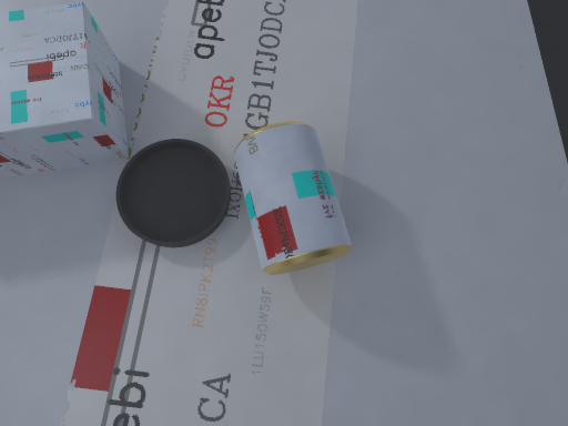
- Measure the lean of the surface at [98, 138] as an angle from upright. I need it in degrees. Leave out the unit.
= 0
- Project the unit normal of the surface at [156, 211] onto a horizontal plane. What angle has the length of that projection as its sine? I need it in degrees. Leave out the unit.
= 0
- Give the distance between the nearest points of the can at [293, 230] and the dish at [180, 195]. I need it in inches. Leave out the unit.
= 0.6
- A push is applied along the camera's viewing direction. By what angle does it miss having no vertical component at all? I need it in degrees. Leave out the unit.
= 75
